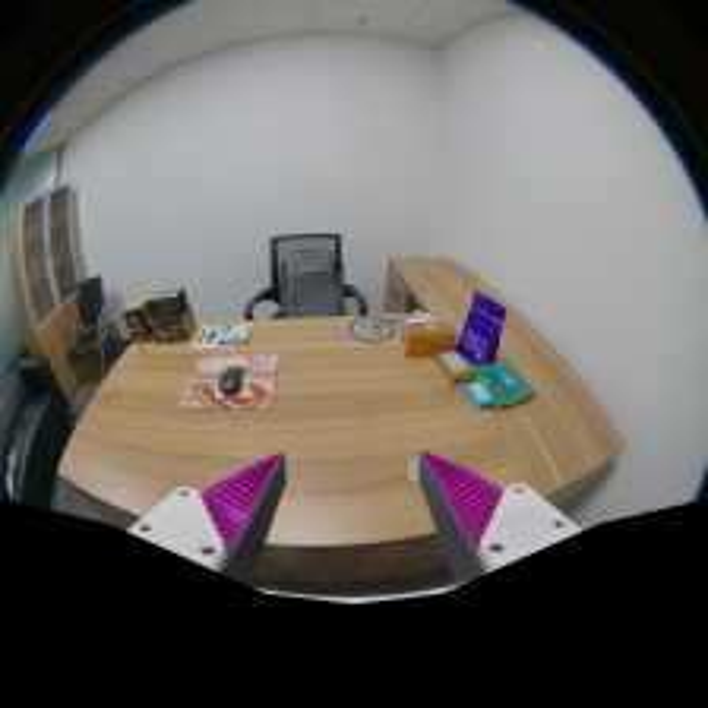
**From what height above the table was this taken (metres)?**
0.465 m

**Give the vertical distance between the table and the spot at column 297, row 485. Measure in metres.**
0.000 m

